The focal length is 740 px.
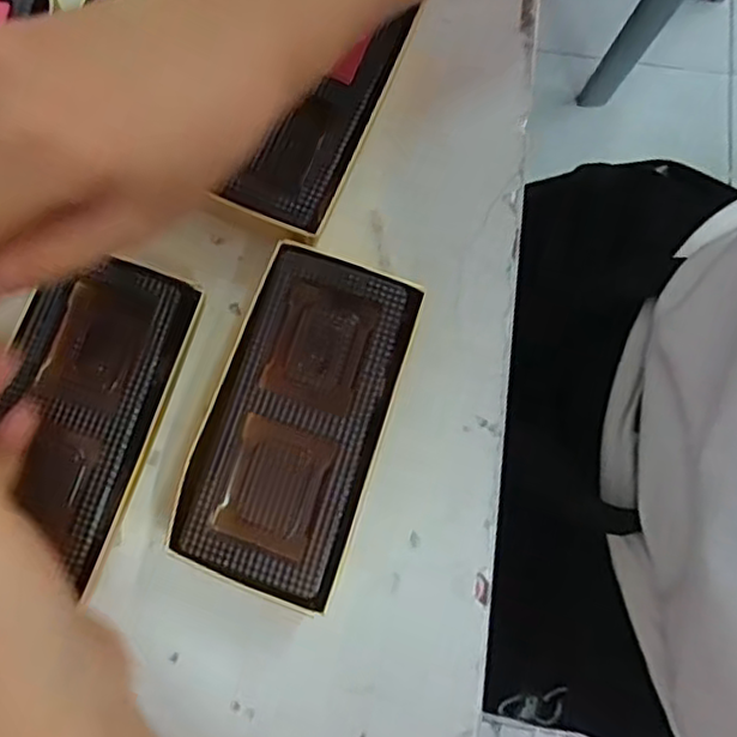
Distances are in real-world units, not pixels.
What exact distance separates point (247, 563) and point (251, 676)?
2.08 inches

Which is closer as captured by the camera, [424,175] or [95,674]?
[95,674]

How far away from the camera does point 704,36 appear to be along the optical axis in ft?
3.378

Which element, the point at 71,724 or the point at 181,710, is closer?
the point at 71,724

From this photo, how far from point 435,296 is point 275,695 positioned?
15.6cm

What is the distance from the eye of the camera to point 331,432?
0.269 metres

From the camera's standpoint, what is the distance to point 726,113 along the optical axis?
1.105 m

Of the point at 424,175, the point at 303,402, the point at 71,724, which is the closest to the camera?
the point at 71,724

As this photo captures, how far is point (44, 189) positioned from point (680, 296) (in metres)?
0.311

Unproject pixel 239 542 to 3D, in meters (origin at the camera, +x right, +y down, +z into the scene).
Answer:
(-0.045, 0.056, 0.259)

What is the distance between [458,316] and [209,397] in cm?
10.3

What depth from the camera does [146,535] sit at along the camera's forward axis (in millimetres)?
284

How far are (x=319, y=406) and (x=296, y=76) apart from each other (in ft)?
0.392

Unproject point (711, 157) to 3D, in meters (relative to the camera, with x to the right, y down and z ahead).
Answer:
(0.501, -0.322, 1.123)

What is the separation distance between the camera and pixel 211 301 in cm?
29.2

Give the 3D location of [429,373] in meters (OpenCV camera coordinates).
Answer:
(0.022, -0.001, 0.298)

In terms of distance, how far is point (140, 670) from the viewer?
27.7cm

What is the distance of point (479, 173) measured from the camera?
0.306 meters

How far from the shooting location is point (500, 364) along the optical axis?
30.0 centimetres

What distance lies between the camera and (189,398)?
291 mm

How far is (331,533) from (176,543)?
0.170ft

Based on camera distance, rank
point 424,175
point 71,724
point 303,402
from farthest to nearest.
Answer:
point 424,175 > point 303,402 > point 71,724

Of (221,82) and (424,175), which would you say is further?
(424,175)
